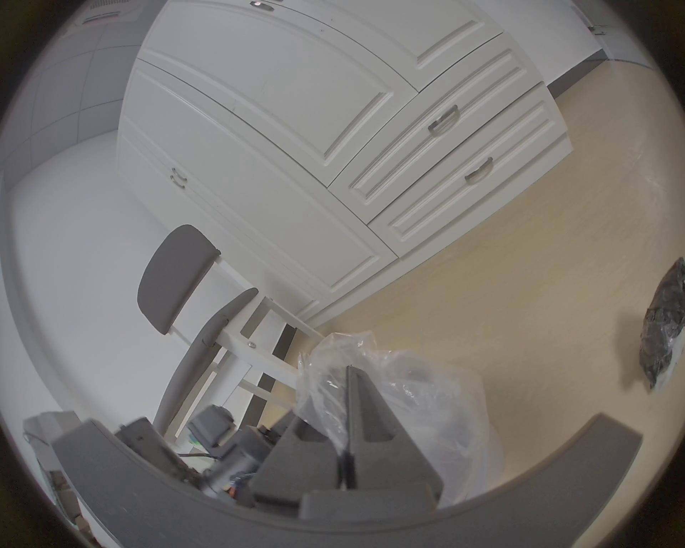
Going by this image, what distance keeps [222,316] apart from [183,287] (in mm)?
424

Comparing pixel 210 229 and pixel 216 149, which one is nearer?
pixel 216 149

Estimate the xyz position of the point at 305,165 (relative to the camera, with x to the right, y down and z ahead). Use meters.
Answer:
(-0.118, -0.352, 0.537)

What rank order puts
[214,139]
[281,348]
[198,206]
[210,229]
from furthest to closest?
[281,348] > [210,229] > [198,206] > [214,139]

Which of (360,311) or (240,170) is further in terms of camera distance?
(360,311)

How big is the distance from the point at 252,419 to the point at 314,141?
133.8cm

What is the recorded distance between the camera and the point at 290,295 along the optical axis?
0.943 meters

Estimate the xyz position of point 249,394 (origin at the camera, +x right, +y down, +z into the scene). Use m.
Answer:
(-0.543, 0.701, 0.896)

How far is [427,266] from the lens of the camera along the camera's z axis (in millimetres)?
651

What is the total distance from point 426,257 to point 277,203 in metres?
0.598

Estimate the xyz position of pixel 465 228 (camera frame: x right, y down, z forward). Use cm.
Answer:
(43.2, -16.2, 56.5)

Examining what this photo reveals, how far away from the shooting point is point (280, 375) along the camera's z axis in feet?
0.883

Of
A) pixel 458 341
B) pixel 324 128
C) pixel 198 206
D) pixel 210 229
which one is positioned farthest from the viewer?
pixel 210 229

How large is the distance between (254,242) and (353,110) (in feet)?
2.068

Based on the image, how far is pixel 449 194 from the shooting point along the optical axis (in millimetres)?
504

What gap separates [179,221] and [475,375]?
1326 millimetres

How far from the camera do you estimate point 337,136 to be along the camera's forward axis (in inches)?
18.44

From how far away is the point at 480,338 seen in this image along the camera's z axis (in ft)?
1.101

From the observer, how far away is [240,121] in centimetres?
46.1

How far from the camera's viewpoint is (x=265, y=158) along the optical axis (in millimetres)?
537

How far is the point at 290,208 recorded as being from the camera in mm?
643

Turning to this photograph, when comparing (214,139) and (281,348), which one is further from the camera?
(281,348)

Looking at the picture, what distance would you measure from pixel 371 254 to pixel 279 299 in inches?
22.96
